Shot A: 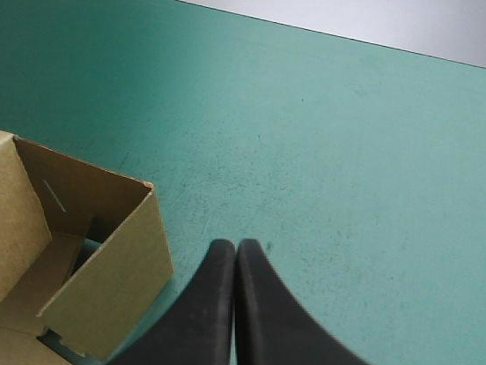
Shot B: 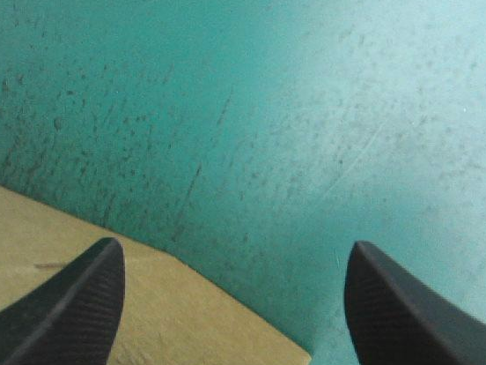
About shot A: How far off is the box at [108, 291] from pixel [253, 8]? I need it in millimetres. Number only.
1578
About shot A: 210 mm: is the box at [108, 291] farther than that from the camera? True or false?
true
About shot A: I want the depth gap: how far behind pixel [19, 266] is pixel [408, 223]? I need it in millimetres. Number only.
91
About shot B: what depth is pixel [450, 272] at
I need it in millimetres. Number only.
231
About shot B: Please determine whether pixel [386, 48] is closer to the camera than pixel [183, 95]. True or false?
true
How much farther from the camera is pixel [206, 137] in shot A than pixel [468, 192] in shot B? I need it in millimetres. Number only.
311
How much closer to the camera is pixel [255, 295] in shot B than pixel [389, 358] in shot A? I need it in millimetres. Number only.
169
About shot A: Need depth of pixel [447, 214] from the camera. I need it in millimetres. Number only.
519
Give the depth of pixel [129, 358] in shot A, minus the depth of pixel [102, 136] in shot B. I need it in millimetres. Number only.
-232
